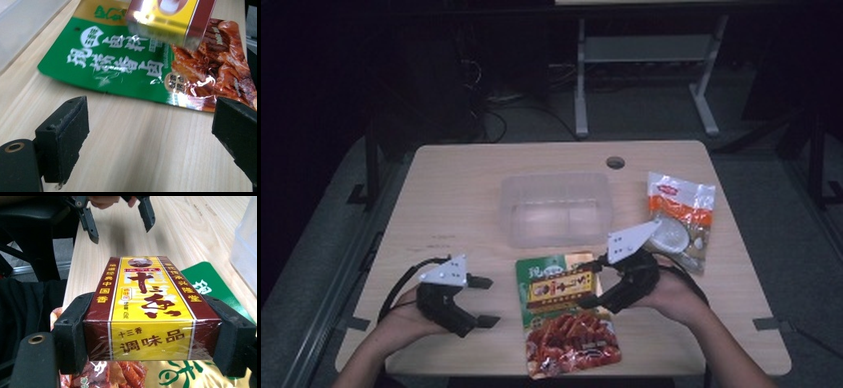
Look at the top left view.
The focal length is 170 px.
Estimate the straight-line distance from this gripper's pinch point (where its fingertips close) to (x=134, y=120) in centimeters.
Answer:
5.6

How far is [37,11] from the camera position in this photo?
0.650 feet

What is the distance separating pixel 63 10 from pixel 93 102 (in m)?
0.153

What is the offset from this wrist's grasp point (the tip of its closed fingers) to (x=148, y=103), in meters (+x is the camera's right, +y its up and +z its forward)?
(0.006, -0.001, 0.063)

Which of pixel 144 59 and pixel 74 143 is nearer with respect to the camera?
pixel 74 143

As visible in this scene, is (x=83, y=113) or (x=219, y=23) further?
(x=219, y=23)

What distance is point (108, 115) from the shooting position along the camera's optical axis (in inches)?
6.51

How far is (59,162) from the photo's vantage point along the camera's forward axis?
0.067 meters

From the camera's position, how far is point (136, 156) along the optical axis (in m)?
0.148

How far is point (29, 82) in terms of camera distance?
0.583 feet

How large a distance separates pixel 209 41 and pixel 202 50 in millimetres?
21

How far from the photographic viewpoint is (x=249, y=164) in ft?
0.226

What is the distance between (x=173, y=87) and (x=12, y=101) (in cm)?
15.4

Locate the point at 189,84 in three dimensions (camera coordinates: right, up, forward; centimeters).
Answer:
(6.4, 1.2, 17.7)

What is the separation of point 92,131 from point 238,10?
305 millimetres

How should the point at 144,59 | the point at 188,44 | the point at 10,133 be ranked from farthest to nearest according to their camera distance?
the point at 144,59
the point at 10,133
the point at 188,44

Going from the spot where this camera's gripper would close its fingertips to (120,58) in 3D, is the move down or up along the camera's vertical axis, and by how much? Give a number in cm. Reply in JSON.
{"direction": "up", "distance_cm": 4.7}

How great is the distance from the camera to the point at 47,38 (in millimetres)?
211

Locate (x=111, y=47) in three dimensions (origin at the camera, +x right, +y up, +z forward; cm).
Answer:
(-1.9, 5.5, 19.8)

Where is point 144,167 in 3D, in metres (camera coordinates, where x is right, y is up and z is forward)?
(0.014, -0.060, 0.143)

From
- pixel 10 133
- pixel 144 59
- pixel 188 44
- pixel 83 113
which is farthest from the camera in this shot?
pixel 144 59

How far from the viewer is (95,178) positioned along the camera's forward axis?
0.137m

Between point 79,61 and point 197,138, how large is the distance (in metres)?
0.140

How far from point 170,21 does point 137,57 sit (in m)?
0.073

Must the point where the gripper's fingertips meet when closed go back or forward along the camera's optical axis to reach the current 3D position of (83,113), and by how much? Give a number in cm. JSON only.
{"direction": "back", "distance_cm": 2.4}

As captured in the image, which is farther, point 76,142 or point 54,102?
point 54,102

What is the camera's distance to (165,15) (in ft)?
0.389
